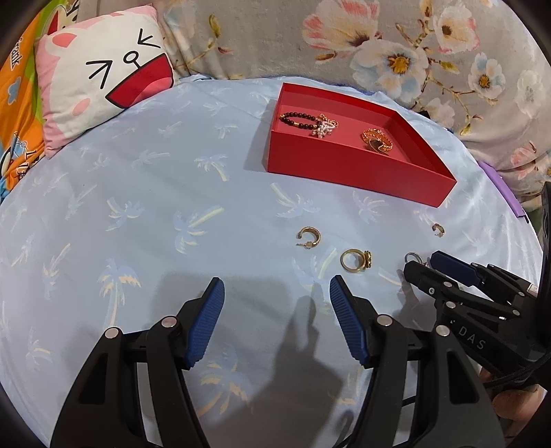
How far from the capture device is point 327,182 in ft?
0.739

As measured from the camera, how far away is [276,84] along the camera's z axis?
419 mm

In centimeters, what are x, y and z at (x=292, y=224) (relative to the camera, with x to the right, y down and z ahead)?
(1.4, 0.1, 18.0)

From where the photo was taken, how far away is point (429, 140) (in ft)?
1.232

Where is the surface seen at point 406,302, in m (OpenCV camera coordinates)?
(0.107, 0.064, 0.140)

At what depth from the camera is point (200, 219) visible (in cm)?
17.0

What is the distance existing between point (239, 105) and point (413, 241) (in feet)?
1.126

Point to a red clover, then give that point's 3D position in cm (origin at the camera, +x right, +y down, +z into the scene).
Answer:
(356, 262), at (6.5, 3.1, 16.2)

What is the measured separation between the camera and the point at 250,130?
28.6 cm

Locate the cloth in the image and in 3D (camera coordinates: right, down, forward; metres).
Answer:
(137, 206), at (-0.132, -0.017, 0.170)

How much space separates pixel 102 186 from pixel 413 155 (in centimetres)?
45.5

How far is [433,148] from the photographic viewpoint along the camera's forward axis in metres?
0.355

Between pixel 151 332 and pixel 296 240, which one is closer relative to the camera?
pixel 151 332

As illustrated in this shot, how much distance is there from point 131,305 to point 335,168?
8.66 inches

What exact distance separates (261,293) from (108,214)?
16.3 centimetres

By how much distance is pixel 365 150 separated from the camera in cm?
18.7

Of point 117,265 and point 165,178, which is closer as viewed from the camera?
point 117,265

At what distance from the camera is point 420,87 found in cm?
40.3

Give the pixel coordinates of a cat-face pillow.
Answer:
(103,80)

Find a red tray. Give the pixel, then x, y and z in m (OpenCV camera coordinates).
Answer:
[347, 172], at (0.075, -0.055, 0.211)

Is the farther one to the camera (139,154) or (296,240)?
(139,154)
